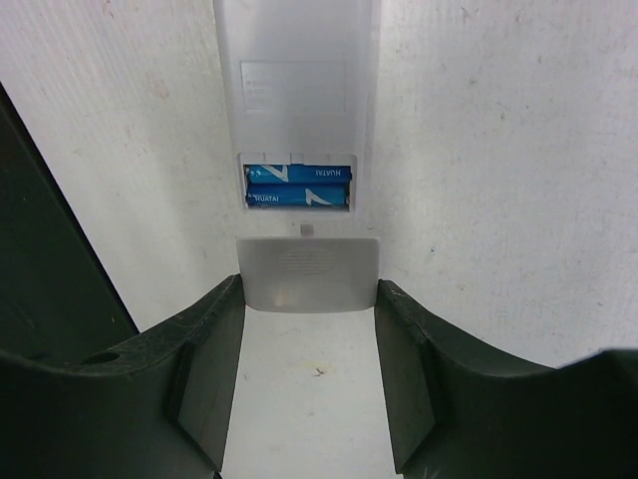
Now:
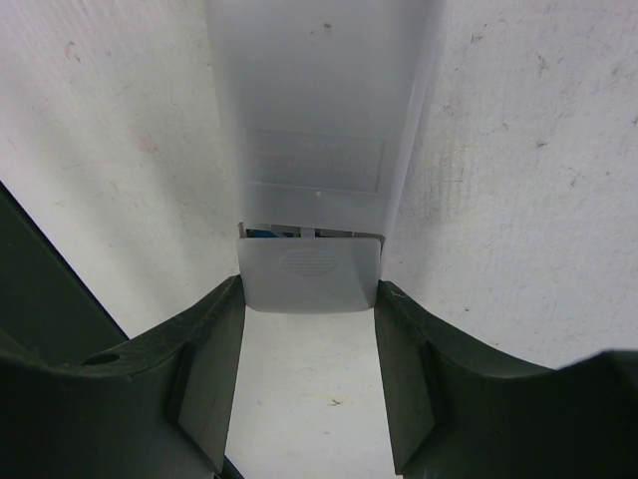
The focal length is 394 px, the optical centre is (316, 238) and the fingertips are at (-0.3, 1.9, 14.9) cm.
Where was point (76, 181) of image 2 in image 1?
[95, 128]
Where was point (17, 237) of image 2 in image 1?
[32, 187]
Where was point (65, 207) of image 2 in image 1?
[81, 155]
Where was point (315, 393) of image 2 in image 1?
[299, 361]
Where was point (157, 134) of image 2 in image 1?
[169, 81]
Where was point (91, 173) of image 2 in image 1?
[109, 119]
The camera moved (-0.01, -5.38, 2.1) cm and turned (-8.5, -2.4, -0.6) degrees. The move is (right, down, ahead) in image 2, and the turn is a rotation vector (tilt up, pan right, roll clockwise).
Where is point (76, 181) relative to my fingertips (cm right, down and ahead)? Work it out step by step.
Match in image 1: (95, 128)
Lens distortion: small
Without the rotation = (95, 128) rotated by (8.5, 2.4, 0.6) degrees = (106, 63)
Shift in y = 63 - 181 = -118 px
Pixels from centre = 63 - 238 = -175 px
Depth = (focal length * move down - pixels from centre * move ahead) / shift = (394 * (-5.38) - (-175) * 2.1) / (-118) = (-2119.72 - (-367.5)) / (-118) = -1752.22 / (-118) = 14.8 cm
Right of the camera ~ -9.2 cm
Down from the camera ~ -2.2 cm
From the fingertips = (right, down, depth) - fingertips = (-9.2, -2.2, 14.8) - (-0.3, 1.9, 14.9) = (-8.9, -4.1, -0.1) cm
Between the fingers? no
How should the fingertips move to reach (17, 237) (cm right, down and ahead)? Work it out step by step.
Match in image 1: (32, 187)
Lens distortion: small
Without the rotation = (32, 187) rotated by (8.5, 2.4, 0.6) degrees = (49, 125)
Shift in y = 125 - 237 = -112 px
Pixels from centre = 125 - 238 = -113 px
Depth = (focal length * move down - pixels from centre * move ahead) / shift = (394 * (-5.38) - (-113) * 2.1) / (-112) = (-2119.72 - (-237.3)) / (-112) = -1882.42 / (-112) = 16.8 cm
Right of the camera ~ -13.0 cm
Down from the camera ~ -0.1 cm
From the fingertips = (right, down, depth) - fingertips = (-13.0, -0.1, 16.8) - (-0.3, 1.9, 14.9) = (-12.7, -2.0, 1.9) cm
Between the fingers? no
